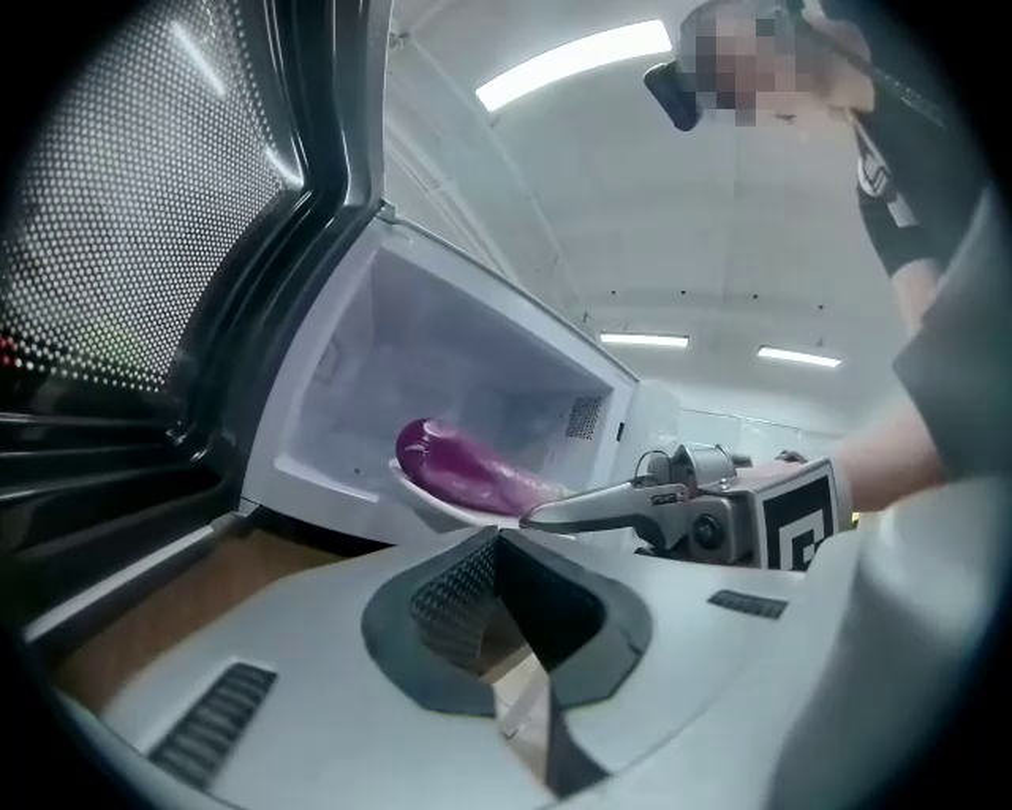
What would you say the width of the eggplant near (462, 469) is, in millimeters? Something like 43 mm.
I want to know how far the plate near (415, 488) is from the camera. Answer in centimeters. I'd estimate 13.2 cm.
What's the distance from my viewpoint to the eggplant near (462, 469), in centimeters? The depth is 14.7 cm.
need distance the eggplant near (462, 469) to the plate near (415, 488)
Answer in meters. I get 0.031 m.
